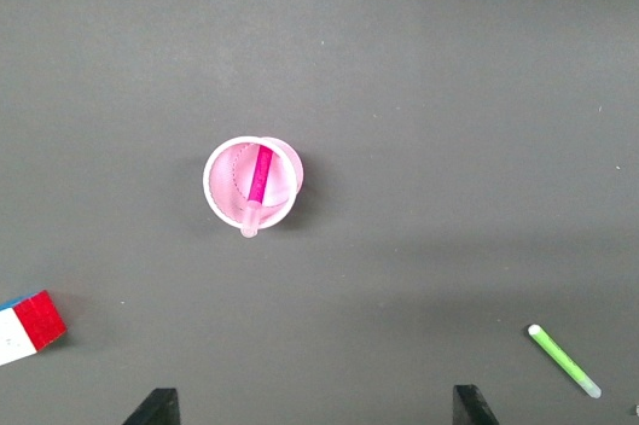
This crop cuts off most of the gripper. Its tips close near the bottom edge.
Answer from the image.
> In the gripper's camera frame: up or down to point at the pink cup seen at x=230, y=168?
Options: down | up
up
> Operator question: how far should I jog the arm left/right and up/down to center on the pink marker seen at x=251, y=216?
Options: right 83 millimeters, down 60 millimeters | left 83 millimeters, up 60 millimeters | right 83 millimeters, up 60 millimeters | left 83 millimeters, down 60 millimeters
left 83 millimeters, up 60 millimeters
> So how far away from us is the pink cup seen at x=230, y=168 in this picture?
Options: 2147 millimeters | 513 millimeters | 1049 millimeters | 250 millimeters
513 millimeters
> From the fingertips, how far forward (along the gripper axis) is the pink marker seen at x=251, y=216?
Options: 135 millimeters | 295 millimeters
295 millimeters
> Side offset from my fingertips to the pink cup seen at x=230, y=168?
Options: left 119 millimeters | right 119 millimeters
left 119 millimeters
